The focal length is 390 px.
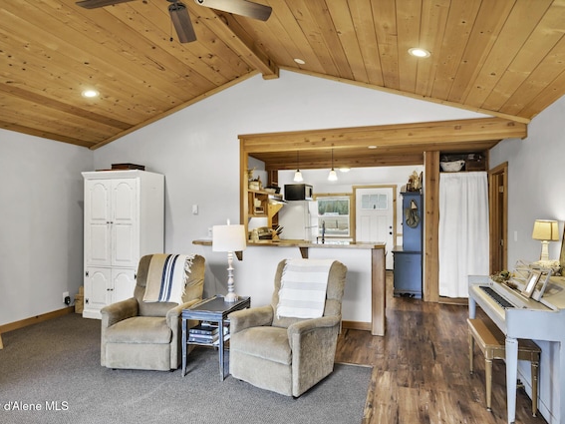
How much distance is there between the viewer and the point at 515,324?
222cm

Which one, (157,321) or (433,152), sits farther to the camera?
(433,152)

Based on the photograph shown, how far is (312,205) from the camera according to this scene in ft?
30.2

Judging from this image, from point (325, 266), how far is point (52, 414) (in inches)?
90.2

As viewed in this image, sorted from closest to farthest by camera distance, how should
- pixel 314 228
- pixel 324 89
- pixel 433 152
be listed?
pixel 324 89
pixel 433 152
pixel 314 228

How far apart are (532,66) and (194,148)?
3.88 meters

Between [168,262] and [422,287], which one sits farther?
[422,287]

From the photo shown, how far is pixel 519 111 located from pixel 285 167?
13.3 feet

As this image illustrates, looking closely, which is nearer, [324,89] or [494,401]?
[494,401]

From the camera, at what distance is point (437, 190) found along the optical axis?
5726mm

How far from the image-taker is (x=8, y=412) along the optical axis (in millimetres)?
2687

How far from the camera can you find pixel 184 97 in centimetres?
506

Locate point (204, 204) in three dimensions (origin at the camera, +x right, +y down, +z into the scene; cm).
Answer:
(-103, -10, 520)

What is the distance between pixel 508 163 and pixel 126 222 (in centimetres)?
476

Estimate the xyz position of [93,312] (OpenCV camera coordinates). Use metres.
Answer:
(-2.44, 1.30, 5.07)

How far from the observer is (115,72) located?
3961 millimetres

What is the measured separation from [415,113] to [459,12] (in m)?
2.15

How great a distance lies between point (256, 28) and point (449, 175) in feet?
11.8

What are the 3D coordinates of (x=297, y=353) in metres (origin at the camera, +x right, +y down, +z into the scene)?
(0.11, 1.01, 2.78)

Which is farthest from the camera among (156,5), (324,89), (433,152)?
(433,152)

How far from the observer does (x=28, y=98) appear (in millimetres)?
4021

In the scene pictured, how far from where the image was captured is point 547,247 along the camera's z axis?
10.6 feet

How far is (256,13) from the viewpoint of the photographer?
7.44ft
